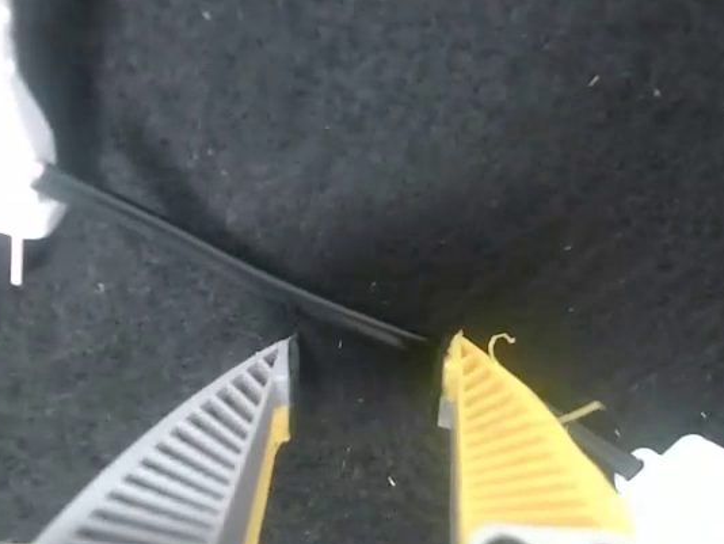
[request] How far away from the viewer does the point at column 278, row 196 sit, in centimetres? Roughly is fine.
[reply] Approximately 10 centimetres.
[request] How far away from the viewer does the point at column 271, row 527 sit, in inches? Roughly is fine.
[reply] Approximately 5 inches.
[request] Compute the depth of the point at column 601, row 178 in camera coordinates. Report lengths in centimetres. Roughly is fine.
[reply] Approximately 10 centimetres.
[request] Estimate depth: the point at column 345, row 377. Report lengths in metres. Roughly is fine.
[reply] Approximately 0.12 metres.
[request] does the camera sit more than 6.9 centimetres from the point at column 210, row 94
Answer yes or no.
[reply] Yes.
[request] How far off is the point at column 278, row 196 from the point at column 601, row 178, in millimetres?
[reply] Approximately 54 millimetres.
